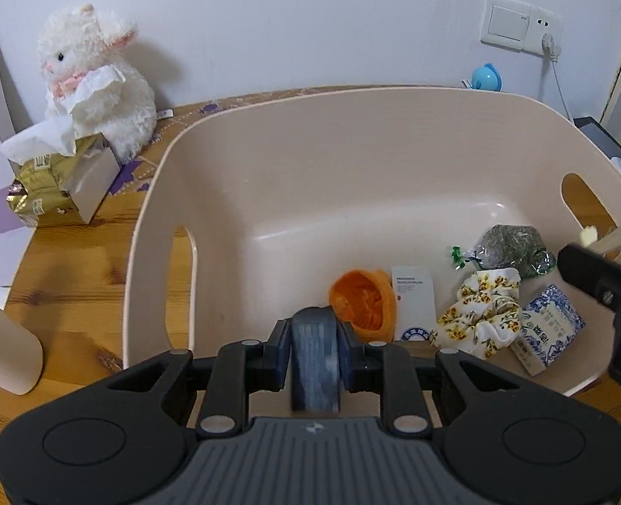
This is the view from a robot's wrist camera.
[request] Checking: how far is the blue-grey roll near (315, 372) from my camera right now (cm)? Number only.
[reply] 12.0
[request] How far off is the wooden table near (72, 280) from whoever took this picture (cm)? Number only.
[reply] 27.0
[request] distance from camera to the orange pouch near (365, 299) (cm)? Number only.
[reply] 21.1
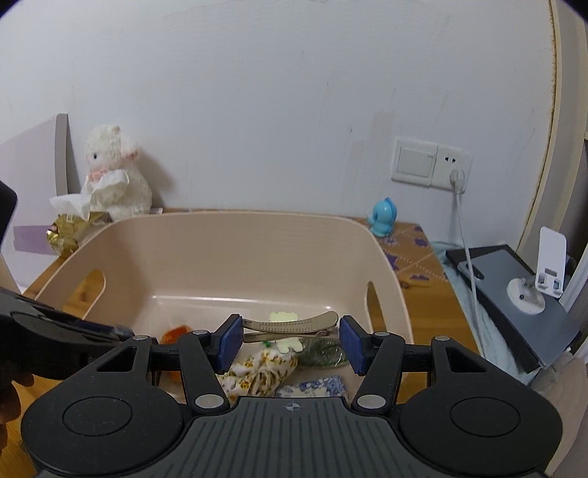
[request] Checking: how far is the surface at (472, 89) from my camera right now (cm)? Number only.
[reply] 37.2
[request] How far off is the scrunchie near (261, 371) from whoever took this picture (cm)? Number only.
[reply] 21.7
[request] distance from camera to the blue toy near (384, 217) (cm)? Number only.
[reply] 46.6
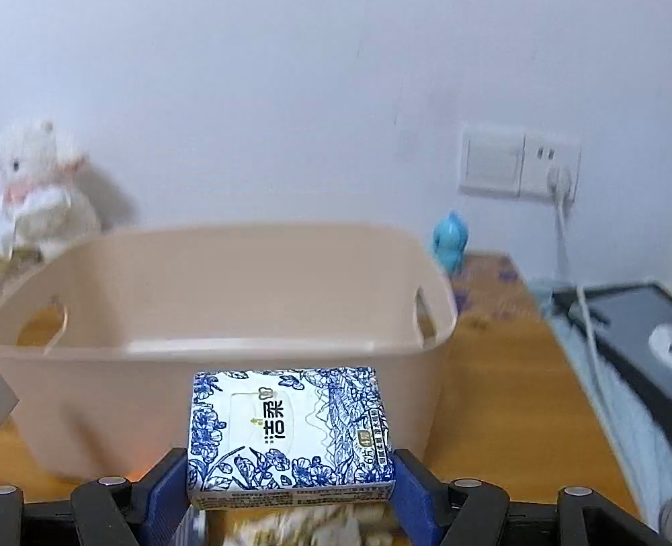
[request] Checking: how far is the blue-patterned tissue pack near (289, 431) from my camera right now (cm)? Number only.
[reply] 13.5
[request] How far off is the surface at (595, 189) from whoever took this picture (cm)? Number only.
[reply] 65.7
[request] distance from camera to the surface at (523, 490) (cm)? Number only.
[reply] 30.0
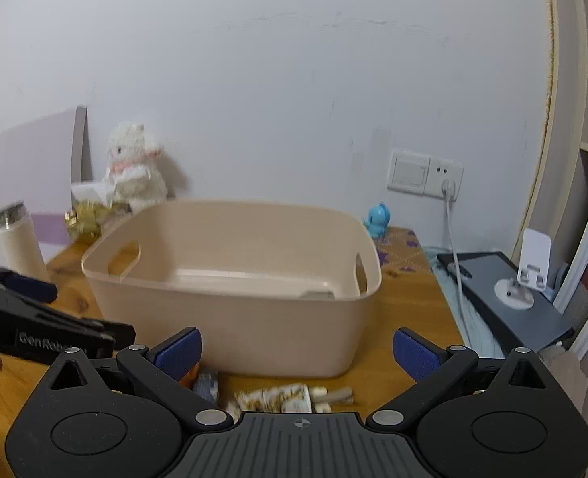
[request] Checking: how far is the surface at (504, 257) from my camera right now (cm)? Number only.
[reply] 62.4
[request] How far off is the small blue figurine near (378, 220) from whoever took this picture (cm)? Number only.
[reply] 59.2
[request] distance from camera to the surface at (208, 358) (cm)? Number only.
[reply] 26.6
